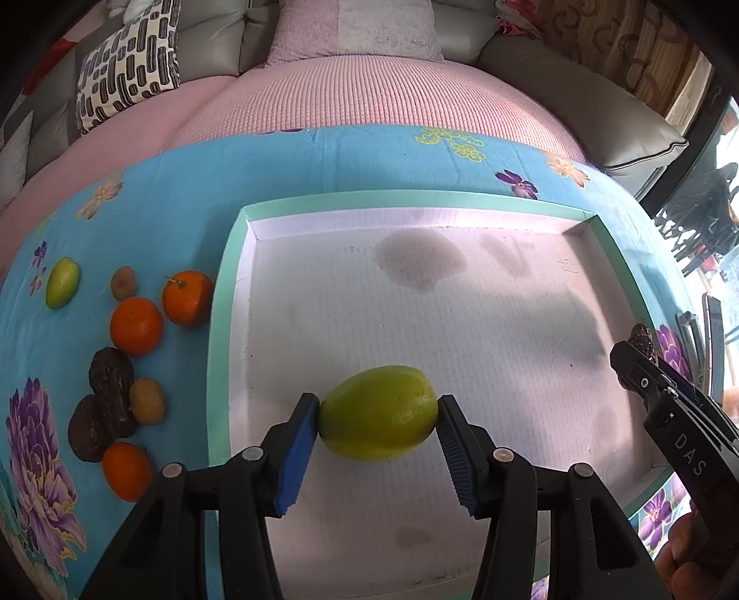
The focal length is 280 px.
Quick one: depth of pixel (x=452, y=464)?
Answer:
About 9.1 centimetres.
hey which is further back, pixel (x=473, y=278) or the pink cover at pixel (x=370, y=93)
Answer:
The pink cover at pixel (x=370, y=93).
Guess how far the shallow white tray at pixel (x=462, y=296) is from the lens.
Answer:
About 17.1 centimetres.
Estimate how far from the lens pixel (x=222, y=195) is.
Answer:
About 20.1 centimetres.
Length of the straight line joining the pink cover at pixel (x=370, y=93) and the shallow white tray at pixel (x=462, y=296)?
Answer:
About 34.6 centimetres.
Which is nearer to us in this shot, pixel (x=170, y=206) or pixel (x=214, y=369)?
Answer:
Pixel (x=214, y=369).
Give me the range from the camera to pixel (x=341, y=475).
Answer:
About 12.5 centimetres.
